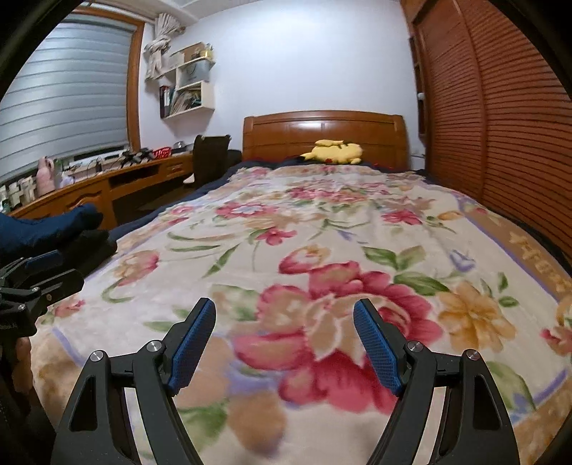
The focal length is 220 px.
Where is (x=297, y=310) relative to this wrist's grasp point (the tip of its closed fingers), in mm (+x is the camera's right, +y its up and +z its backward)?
(11, -30, -94)

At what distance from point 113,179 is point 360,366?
5.099 feet

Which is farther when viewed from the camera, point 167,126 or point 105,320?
point 167,126

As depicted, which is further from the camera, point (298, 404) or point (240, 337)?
point (240, 337)

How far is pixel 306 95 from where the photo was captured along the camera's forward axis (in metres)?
1.613

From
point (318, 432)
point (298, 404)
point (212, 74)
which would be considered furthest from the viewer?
point (212, 74)

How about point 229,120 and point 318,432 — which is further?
point 229,120

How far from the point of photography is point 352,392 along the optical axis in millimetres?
133

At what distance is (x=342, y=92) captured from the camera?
5.031 feet

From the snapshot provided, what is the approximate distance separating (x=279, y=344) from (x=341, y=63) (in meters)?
2.137

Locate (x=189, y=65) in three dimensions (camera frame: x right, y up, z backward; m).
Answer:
(-0.931, 1.747, -1.478)

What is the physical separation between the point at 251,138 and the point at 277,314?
1876mm

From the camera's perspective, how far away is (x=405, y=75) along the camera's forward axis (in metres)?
1.300

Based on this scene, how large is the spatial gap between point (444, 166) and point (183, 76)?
7.698 ft

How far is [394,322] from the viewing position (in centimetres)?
19.2

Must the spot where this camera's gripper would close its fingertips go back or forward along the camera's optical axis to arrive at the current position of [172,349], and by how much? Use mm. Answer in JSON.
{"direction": "back", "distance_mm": 59}

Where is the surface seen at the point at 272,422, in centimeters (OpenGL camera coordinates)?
(-0.9, -12.0, -11.5)

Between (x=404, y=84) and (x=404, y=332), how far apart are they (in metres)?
2.085

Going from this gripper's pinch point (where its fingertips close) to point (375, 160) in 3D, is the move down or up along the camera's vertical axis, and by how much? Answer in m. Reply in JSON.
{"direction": "up", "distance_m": 0.709}

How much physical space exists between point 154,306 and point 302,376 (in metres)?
0.191

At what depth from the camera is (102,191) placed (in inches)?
37.39

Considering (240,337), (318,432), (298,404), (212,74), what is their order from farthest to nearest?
(212,74), (240,337), (298,404), (318,432)

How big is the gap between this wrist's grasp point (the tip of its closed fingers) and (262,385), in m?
0.073

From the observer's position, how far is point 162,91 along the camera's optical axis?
5.167ft

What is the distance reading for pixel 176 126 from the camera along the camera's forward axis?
1934mm

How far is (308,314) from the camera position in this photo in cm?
21.6

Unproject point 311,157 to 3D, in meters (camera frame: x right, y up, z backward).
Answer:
(0.184, 0.620, -1.492)
